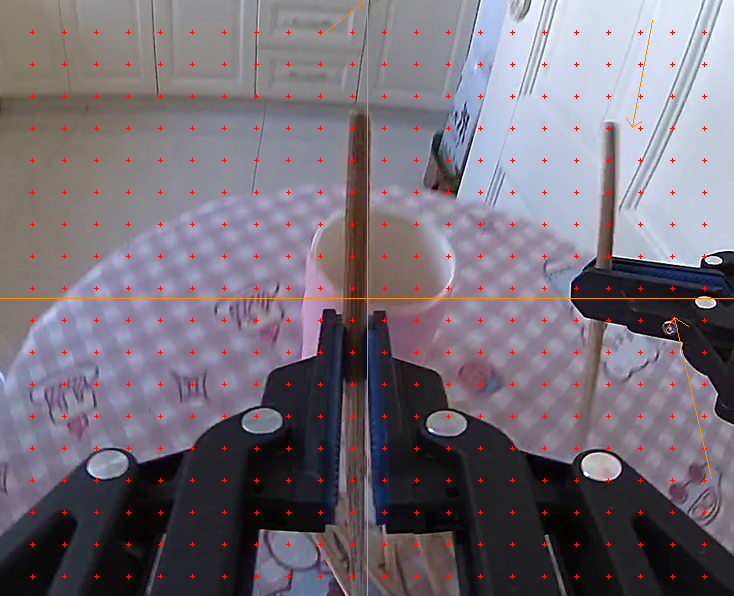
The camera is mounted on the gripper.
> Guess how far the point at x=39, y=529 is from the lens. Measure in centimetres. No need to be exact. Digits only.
5
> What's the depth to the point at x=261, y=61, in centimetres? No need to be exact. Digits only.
168
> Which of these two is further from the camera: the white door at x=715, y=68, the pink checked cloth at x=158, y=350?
white door
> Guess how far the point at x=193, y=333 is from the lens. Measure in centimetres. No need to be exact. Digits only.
34
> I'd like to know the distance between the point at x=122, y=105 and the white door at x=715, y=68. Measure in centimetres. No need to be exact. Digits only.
201
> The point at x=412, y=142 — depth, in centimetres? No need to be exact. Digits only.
180
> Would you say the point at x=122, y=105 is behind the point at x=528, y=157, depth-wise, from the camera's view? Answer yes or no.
Yes
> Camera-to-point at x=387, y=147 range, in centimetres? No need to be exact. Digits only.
175
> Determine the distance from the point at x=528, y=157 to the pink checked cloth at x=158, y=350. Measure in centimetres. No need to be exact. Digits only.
69
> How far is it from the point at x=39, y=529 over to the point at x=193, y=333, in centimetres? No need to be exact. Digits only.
30
